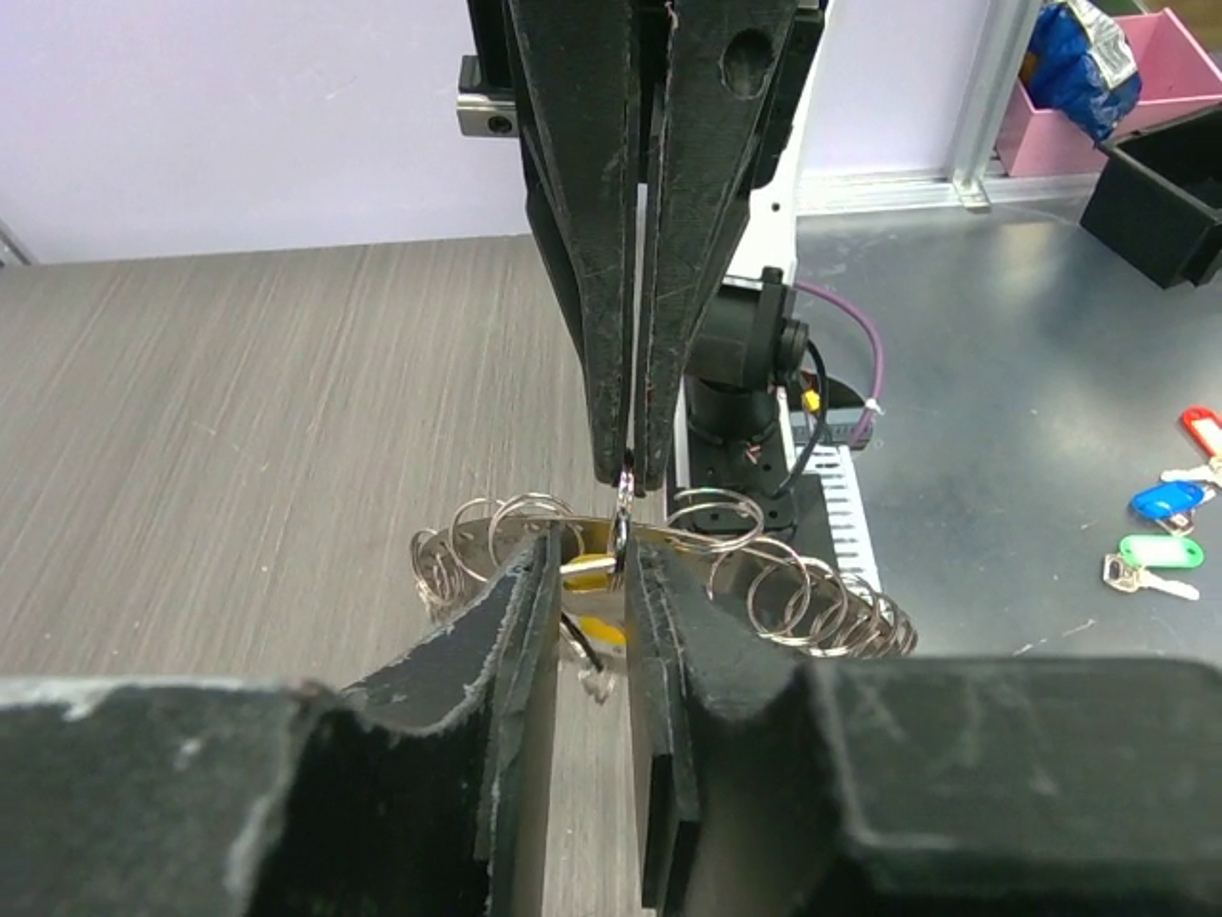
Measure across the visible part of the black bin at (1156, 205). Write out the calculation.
Real span ≈ 12.3 cm
Edge pixels: (1151, 128), (1151, 277)
Span in the image = 277 - 128 = 149 px
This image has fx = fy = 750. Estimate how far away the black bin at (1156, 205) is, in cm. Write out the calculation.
Depth = focal length * real span / span in the image = 750 * 12.3 / 149 = 61.9 cm
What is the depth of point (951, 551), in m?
0.493
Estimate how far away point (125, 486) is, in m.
0.593
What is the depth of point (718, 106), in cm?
12.3
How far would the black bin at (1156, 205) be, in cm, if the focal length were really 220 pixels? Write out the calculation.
Depth = focal length * real span / span in the image = 220 * 12.3 / 149 = 18.2 cm
